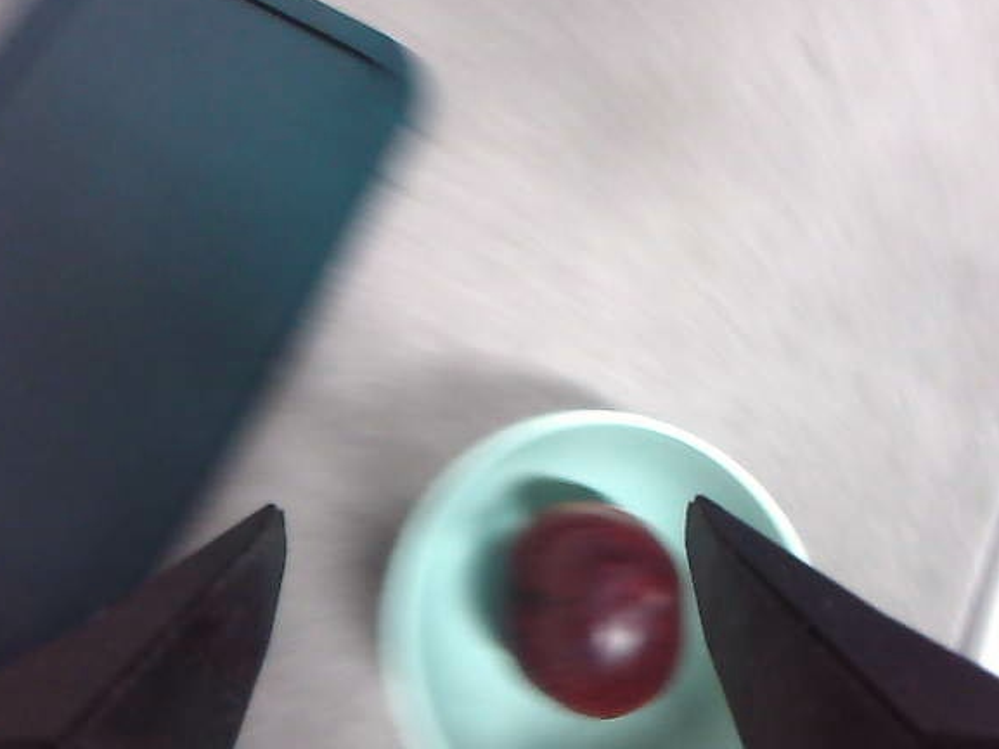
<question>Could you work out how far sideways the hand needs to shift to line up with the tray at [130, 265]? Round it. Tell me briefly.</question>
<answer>For the tray at [130, 265]: 13cm to the left.</answer>
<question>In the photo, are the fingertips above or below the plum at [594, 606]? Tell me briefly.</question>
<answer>In the photo, the fingertips are above the plum at [594, 606].</answer>
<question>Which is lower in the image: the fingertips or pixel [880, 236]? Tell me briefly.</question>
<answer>In the image, the fingertips appear lower than pixel [880, 236].</answer>
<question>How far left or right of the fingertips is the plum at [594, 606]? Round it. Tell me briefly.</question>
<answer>3cm to the right, more or less.</answer>
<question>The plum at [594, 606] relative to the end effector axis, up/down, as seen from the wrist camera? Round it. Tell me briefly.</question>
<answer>Around 8cm down, I think.</answer>
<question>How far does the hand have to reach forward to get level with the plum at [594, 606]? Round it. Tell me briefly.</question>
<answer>About 7cm.</answer>
